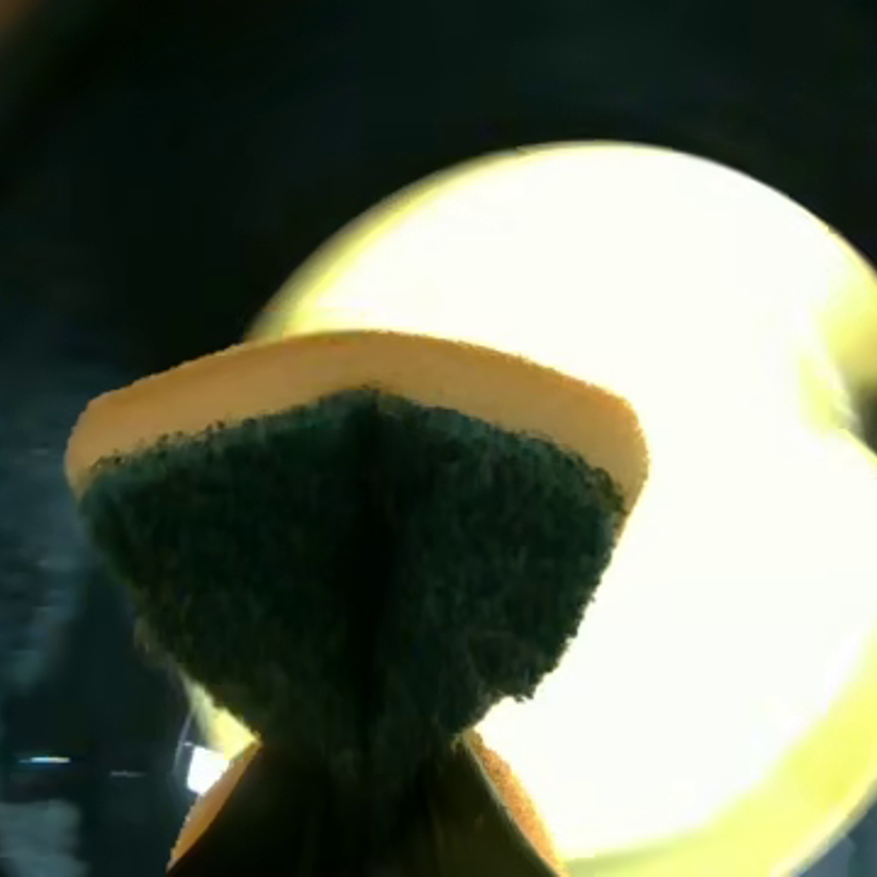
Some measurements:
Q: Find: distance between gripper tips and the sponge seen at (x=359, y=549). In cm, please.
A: ~3.4 centimeters
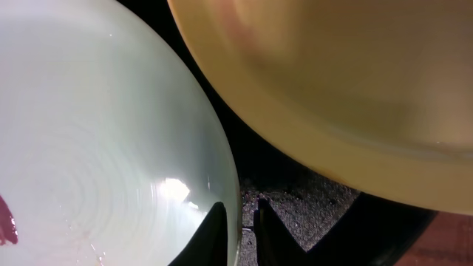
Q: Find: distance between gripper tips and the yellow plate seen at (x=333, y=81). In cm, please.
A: ~6.6 centimeters
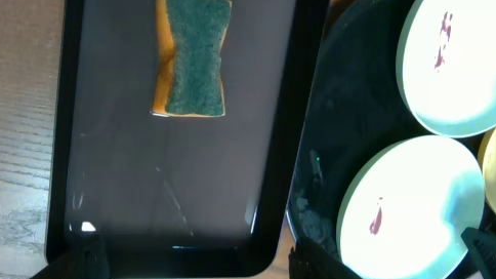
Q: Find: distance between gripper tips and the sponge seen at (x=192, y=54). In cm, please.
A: ~17.9 centimeters
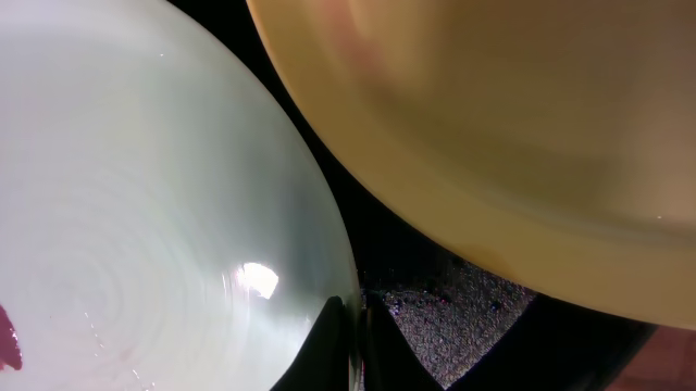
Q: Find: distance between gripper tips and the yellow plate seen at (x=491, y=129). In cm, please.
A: ~6.3 centimeters
